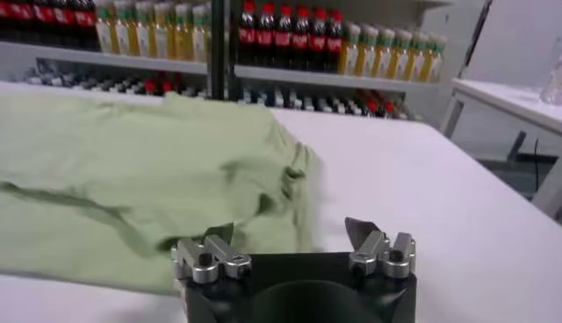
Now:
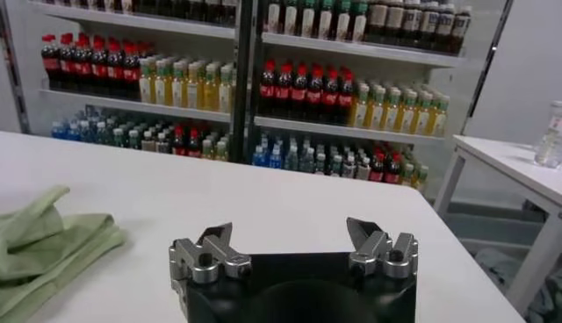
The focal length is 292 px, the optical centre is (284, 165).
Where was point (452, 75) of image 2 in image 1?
[448, 15]
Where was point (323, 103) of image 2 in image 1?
[310, 48]
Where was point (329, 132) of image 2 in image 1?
[318, 81]
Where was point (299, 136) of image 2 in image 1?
[285, 89]
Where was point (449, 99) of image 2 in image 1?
[446, 41]
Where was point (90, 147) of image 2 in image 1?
[28, 87]
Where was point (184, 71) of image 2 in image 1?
[150, 14]
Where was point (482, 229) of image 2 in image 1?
hidden
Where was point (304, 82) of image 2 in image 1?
[288, 24]
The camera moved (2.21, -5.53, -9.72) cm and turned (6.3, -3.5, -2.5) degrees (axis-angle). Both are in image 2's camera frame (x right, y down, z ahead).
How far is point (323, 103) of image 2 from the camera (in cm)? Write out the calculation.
Match in image 1: (310, 48)
Lens distortion: small
Without the rotation = (310, 48) rotated by (-6.3, 3.5, 2.5) degrees = (331, 85)
Parallax in y = 85 − 103 = -18 px
Pixels from centre = 85 − 165 = -80 px
Depth = (focal length × move down − pixels from centre × move ahead) ÷ parallax = (292 × (-5.53) − (-80) × (-9.72)) ÷ (-18) = (-1614.76 − 777.6) ÷ (-18) = -2392.36 ÷ (-18) = 132.9 cm
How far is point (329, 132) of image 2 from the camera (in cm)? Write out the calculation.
Match in image 1: (318, 81)
Lens distortion: small
Without the rotation = (318, 81) rotated by (-6.3, 3.5, 2.5) degrees = (338, 116)
Parallax in y = 116 − 132 = -16 px
Pixels from centre = 116 − 165 = -49 px
Depth = (focal length × move down − pixels from centre × move ahead) ÷ parallax = (292 × (-5.53) − (-49) × (-9.72)) ÷ (-16) = (-1614.76 − 476.28) ÷ (-16) = -2091.04 ÷ (-16) = 130.7 cm
